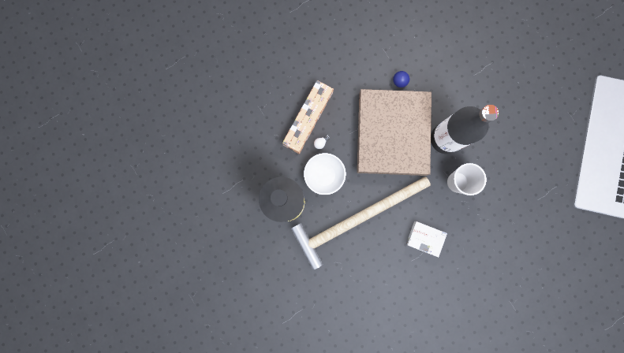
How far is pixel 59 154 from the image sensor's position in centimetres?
121.1

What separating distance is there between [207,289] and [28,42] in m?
0.76

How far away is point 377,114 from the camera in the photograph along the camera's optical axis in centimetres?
118.2

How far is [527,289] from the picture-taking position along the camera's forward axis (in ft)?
3.91

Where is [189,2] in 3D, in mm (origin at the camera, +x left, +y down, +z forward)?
(305, -434, 1244)

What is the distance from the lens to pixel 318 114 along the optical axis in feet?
3.88

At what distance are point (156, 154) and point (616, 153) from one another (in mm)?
1109

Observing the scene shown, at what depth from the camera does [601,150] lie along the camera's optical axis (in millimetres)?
1207

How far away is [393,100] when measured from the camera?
118.5cm

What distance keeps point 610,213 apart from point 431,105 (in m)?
0.49

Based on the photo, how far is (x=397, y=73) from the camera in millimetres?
1200

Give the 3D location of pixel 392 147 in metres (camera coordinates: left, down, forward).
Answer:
(-0.189, -0.068, 1.176)

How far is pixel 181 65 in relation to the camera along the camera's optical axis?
123.1cm

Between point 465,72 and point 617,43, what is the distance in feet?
1.27
